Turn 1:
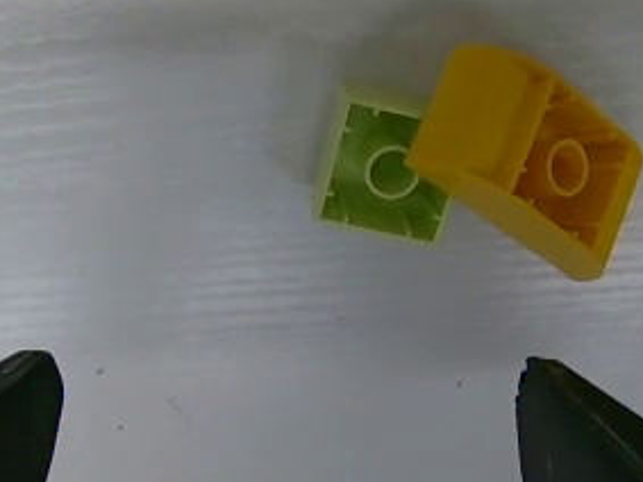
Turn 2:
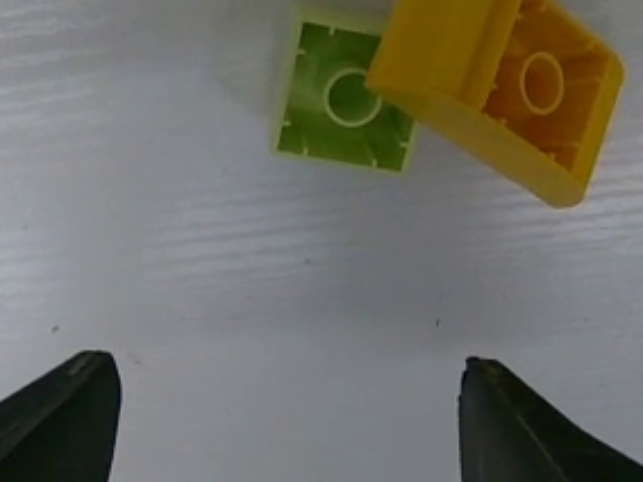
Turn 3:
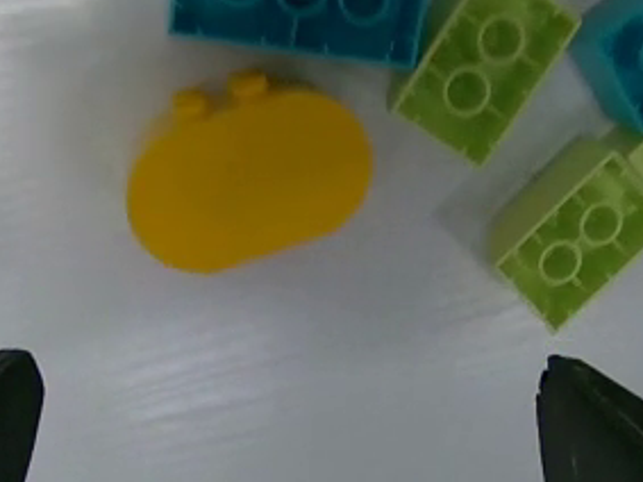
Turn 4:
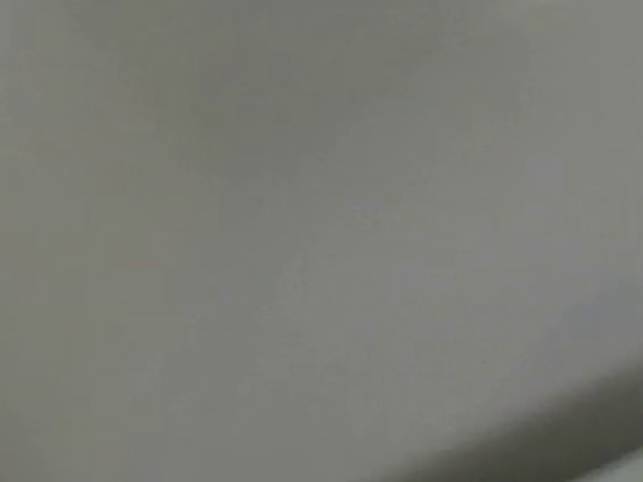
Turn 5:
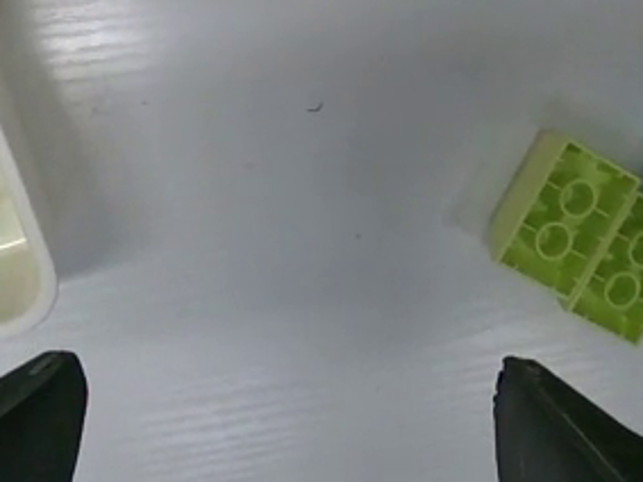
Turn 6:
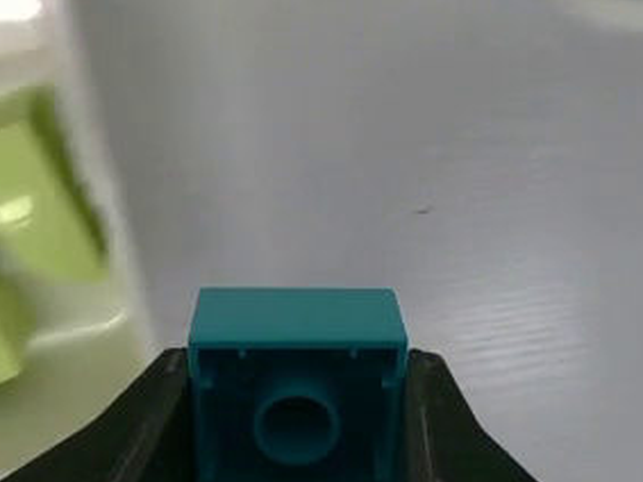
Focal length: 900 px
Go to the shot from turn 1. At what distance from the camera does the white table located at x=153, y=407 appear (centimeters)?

26cm

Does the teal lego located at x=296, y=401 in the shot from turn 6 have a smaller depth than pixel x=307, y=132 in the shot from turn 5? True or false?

true

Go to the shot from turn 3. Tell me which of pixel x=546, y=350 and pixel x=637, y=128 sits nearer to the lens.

pixel x=637, y=128

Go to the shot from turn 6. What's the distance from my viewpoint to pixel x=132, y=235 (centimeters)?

27cm

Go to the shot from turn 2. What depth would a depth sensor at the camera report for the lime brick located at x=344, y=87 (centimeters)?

20cm

